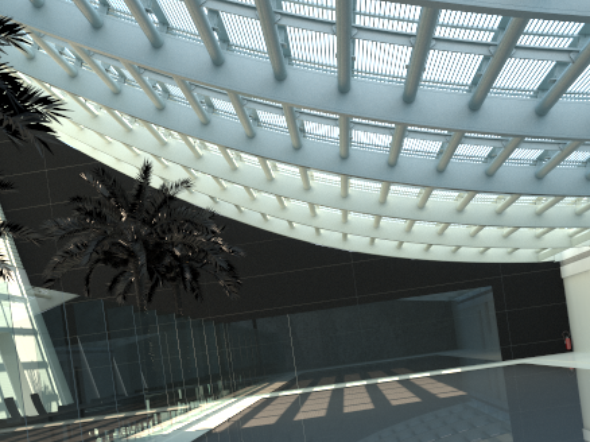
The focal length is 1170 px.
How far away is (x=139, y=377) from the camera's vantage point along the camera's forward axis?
73.2 feet

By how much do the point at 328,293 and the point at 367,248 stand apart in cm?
213

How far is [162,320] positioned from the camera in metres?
26.3

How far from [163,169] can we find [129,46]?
18.4 meters

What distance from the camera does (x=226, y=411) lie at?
31.2m

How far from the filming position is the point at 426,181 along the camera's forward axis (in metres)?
23.6

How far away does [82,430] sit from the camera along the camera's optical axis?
669 inches

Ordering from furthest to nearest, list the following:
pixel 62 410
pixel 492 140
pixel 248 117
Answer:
pixel 248 117, pixel 492 140, pixel 62 410

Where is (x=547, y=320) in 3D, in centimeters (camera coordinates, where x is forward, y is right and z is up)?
(4173, 888, -353)

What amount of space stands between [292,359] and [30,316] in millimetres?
26006

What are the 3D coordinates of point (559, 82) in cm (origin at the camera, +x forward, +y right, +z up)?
(1559, 339, 174)

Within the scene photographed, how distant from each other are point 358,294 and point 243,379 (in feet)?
17.1

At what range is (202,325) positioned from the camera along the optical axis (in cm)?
3385

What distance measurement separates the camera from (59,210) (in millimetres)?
42894

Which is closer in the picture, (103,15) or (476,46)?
(476,46)

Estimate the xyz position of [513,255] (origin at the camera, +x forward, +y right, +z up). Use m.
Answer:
(41.48, 7.60, -1.25)

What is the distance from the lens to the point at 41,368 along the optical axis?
1522 cm

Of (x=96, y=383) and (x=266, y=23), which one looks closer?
(x=266, y=23)

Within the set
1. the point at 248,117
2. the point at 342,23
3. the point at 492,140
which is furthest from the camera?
the point at 248,117

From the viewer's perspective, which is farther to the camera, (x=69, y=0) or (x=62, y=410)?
(x=69, y=0)

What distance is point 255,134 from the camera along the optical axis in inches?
934

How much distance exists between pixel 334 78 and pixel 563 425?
6201 mm

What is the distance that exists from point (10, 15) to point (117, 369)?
20.5 ft
